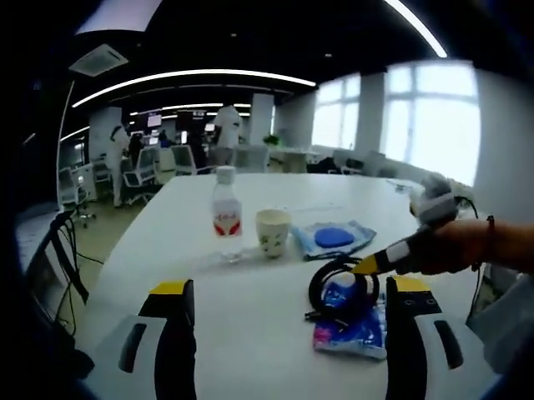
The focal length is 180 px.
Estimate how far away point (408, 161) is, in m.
2.144
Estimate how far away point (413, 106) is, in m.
1.843
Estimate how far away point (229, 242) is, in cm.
29.8
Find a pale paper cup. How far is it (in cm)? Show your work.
Pixel: (273, 222)
Endpoints: (273, 209), (273, 257)
Span in the image = 257 - 209 = 48 px
Physical span ≈ 9.9 cm
Depth = focal length × physical span / span in the image = 180 × 9.9 / 48 = 37.1 cm
